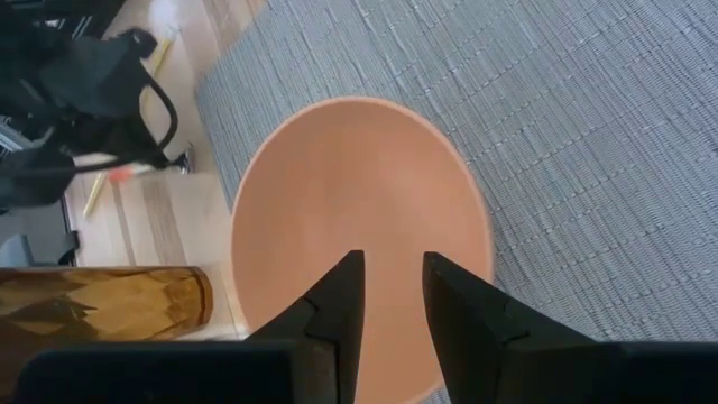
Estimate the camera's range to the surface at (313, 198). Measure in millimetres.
About 236 millimetres.
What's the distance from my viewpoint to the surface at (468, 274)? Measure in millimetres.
About 88 millimetres.
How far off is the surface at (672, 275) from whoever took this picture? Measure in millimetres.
About 167 millimetres.
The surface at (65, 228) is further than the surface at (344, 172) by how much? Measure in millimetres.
About 307 millimetres.
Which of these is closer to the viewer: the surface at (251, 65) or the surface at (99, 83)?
The surface at (99, 83).
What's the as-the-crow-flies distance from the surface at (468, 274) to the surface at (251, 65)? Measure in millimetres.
About 320 millimetres.
